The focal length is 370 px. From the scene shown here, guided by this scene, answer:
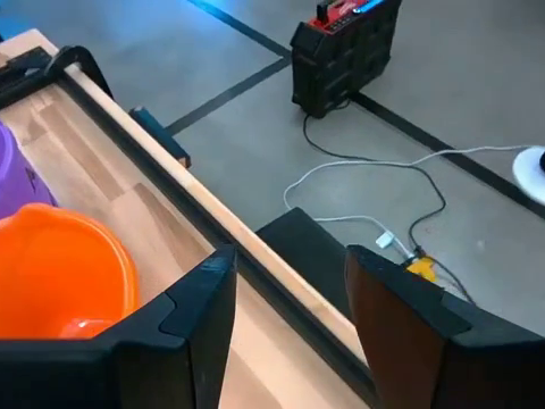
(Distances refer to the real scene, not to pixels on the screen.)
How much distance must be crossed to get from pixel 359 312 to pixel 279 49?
2101mm

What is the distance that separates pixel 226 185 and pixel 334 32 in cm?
72.0

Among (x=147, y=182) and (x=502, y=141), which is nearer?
(x=147, y=182)

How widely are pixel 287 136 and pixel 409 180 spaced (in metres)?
0.541

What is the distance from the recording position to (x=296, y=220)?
808 mm

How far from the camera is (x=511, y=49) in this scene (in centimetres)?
190.8

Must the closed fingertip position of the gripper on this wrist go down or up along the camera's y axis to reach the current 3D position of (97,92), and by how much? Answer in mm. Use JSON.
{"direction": "up", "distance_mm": 187}

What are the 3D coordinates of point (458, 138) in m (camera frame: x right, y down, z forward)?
(0.791, -0.283, 1.580)

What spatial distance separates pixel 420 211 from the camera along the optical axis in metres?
1.387

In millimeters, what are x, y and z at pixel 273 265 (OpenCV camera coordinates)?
(0, 61, 375)

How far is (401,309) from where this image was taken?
7.4 cm

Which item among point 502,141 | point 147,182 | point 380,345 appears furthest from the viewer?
point 502,141

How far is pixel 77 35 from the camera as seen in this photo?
7.319 ft

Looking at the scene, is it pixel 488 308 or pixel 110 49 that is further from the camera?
pixel 110 49

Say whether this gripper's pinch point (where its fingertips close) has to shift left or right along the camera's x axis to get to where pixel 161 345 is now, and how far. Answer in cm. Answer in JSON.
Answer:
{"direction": "left", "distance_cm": 2.3}

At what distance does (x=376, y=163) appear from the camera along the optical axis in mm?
1528

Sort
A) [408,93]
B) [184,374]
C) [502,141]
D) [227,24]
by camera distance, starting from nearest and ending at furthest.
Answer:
[184,374]
[502,141]
[408,93]
[227,24]

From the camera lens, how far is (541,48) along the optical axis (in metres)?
1.901

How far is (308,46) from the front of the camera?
4.604ft

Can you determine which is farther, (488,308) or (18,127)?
(488,308)

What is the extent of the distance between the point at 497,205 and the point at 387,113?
60.4 cm

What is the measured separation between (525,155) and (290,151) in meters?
0.937

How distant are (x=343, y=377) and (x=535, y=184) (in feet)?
4.697

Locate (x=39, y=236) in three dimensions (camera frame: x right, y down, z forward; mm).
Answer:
(-182, 25, 283)

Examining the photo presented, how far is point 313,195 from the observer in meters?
1.454

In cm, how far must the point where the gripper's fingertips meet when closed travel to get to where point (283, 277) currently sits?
26.2

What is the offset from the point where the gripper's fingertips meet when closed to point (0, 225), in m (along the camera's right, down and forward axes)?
(-0.211, -0.002, 0.159)
